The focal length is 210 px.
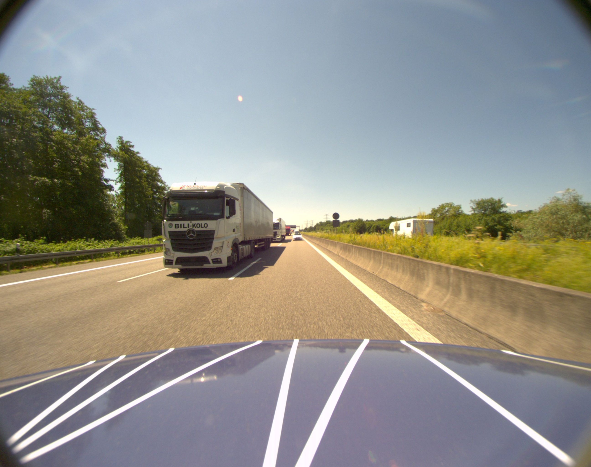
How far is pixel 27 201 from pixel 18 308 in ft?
62.9

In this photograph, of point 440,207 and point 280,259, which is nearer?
point 280,259

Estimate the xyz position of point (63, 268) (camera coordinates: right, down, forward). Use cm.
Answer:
(-1276, 181, 1135)

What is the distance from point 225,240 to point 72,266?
432 inches

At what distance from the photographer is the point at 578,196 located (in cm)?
2339

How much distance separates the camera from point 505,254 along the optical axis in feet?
13.7

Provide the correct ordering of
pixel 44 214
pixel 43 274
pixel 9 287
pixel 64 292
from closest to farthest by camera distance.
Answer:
pixel 64 292
pixel 9 287
pixel 43 274
pixel 44 214

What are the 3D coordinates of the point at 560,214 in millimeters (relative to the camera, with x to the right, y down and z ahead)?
(28735, -2264, 22613)

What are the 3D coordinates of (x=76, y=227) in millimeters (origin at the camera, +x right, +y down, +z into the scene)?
(-20938, -831, 19743)

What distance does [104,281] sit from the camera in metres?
7.78

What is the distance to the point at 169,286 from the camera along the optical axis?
22.4ft

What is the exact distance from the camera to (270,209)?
2131cm

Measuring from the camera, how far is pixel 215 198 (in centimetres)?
807

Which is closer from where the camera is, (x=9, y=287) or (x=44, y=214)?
(x=9, y=287)

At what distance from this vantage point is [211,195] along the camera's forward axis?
806 centimetres

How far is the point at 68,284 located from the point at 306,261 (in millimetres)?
9746

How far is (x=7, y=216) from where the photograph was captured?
52.9 feet

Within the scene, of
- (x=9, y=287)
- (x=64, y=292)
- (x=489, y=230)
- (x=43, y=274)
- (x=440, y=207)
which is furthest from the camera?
(x=440, y=207)

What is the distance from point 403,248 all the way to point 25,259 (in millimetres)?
17265

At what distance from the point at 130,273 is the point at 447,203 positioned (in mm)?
83515

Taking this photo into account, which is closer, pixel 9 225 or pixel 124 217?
pixel 9 225

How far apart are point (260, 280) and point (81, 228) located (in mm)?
23407

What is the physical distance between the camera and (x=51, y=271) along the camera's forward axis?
10.5 m
